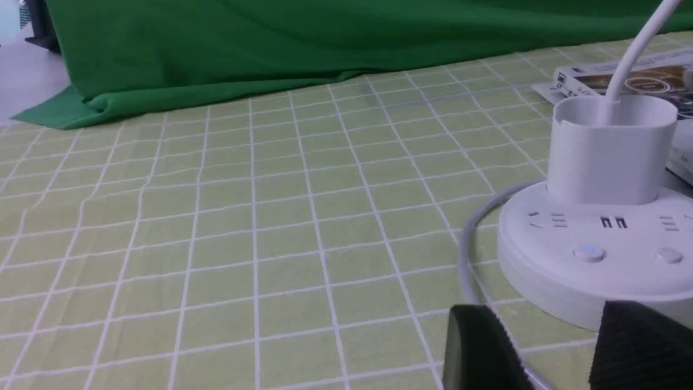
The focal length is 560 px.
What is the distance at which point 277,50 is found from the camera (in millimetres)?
682

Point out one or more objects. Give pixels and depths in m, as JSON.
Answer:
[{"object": "small cup", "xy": [611, 154], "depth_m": 0.353}]

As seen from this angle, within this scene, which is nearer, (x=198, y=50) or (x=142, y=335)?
(x=142, y=335)

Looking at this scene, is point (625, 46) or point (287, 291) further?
point (625, 46)

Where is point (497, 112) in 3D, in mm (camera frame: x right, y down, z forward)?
(150, -83, 570)

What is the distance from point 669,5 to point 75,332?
0.404 m

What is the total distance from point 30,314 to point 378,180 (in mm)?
279

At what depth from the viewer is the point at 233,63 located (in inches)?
26.99

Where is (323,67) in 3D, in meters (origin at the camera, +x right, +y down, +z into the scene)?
(-0.028, -0.156, 0.690)

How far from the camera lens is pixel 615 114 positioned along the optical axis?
366mm

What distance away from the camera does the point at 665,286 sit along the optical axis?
0.994ft

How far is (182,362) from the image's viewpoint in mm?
327

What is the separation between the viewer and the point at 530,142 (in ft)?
1.681

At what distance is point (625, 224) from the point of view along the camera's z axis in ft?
1.149

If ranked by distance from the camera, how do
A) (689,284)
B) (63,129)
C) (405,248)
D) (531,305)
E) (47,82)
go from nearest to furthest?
(689,284), (531,305), (405,248), (63,129), (47,82)

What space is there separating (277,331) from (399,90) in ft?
1.242

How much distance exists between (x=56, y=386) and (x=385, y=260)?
21.6cm

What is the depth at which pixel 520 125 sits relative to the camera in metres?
0.542
